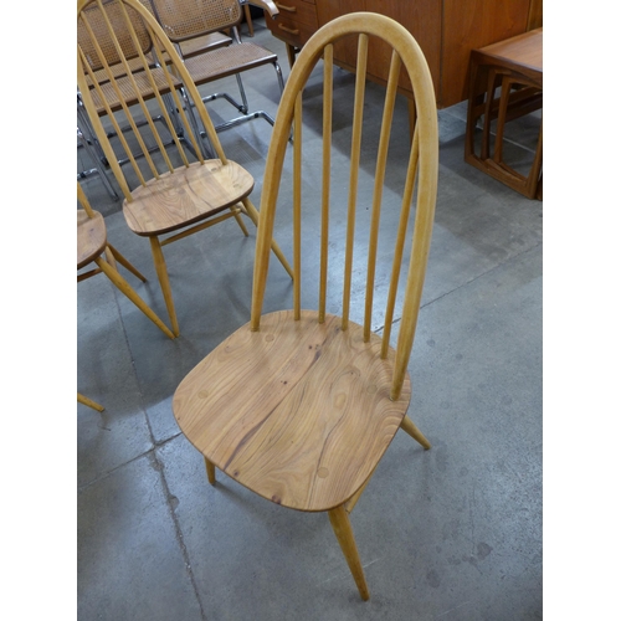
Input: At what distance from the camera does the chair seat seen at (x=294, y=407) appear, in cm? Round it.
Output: 93 centimeters
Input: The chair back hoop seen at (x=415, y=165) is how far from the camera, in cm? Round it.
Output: 80 centimeters
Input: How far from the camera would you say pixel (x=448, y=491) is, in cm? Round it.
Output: 119 centimeters
